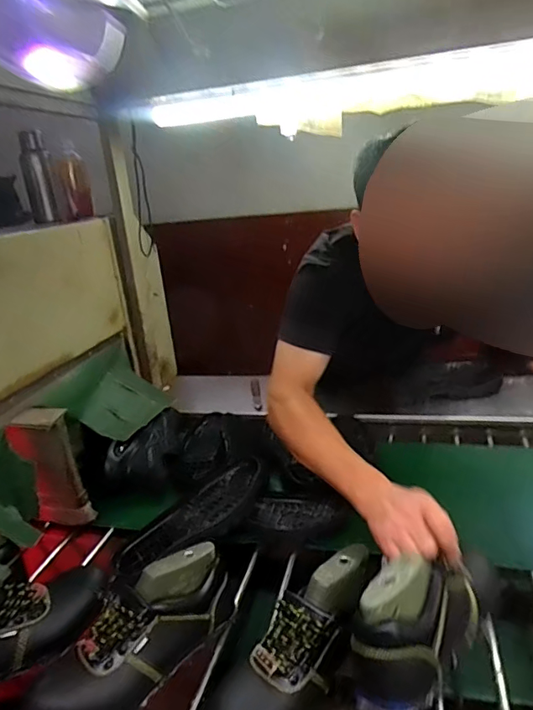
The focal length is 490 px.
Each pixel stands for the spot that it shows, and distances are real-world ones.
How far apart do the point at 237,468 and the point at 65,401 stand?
1.214 feet

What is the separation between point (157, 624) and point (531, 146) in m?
1.134

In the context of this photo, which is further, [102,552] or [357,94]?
[357,94]

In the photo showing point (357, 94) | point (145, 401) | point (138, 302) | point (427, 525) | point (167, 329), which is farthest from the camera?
point (167, 329)

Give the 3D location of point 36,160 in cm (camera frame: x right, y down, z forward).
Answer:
(-56.7, -48.1, 120.5)

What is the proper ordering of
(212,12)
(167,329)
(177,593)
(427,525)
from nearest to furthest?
(427,525) < (177,593) < (212,12) < (167,329)

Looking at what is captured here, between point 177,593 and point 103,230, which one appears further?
point 103,230

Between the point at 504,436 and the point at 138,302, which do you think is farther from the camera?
the point at 138,302

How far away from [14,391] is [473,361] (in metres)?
1.081

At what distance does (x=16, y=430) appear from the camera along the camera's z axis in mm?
822

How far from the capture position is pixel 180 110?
1054 millimetres

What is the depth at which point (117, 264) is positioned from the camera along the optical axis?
46.21 inches

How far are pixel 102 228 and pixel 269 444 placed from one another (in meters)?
0.616

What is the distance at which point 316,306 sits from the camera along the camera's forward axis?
2.844ft

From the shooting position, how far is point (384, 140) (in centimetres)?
70.4

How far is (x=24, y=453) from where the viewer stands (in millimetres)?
840

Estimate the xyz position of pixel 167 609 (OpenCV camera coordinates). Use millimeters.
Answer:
(-125, 322, 624)

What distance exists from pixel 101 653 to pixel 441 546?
415 mm

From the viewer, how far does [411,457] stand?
3.447 ft

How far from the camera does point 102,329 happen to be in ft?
3.759

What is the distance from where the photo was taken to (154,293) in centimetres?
137.7

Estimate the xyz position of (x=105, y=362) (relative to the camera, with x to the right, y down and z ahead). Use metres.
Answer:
(-0.370, 0.017, 1.129)

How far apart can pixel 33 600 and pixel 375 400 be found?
2.592ft
